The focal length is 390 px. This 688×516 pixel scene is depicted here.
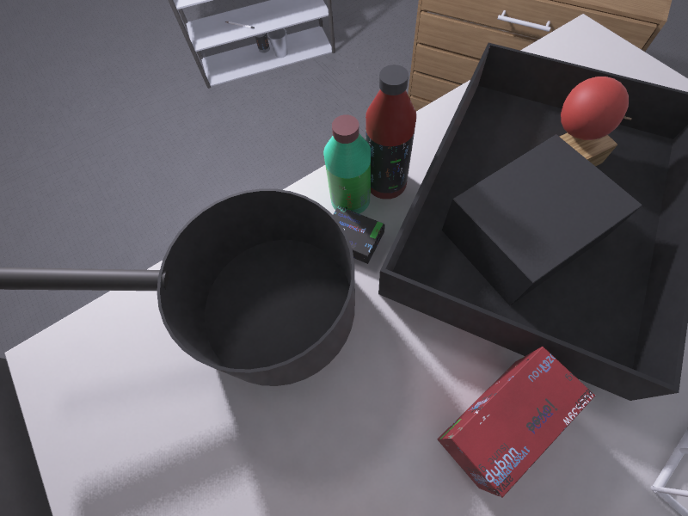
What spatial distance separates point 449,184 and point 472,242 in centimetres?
12.1

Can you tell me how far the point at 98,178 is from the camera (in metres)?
1.63

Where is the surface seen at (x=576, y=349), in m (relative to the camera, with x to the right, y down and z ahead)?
(0.228, 0.090, 0.387)

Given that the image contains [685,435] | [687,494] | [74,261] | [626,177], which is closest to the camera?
[687,494]

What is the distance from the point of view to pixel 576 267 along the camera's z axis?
1.636ft

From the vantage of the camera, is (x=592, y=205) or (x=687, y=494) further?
(x=592, y=205)

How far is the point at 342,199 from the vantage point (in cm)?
51.8

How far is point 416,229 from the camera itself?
21.05 inches

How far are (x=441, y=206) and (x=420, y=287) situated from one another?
17.0 centimetres

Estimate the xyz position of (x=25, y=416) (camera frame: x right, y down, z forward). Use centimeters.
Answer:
(-37.2, 18.5, 46.1)

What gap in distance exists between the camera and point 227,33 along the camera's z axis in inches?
66.62

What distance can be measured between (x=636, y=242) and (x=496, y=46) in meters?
0.33

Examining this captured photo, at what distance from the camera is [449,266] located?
50.9cm

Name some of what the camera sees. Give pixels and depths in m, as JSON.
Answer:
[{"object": "pot", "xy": [242, 285], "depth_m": 0.512}, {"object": "bottle", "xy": [348, 165], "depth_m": 0.458}, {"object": "box", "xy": [360, 232], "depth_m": 0.514}]

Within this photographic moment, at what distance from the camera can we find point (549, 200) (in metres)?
0.45

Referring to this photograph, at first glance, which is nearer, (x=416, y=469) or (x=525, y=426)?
(x=525, y=426)

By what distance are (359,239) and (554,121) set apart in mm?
364

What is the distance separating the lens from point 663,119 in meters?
0.56
